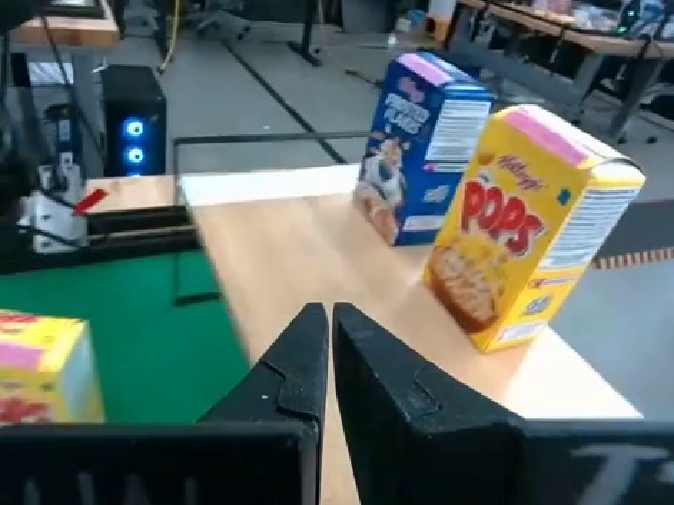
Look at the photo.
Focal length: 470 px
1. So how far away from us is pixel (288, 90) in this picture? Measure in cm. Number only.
352.8
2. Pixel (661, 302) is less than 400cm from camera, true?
Yes.
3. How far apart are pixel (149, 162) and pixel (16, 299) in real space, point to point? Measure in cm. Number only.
159.8
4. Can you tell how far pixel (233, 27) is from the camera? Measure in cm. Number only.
458.0
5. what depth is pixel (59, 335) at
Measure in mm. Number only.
256
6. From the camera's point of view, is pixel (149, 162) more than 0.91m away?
Yes.
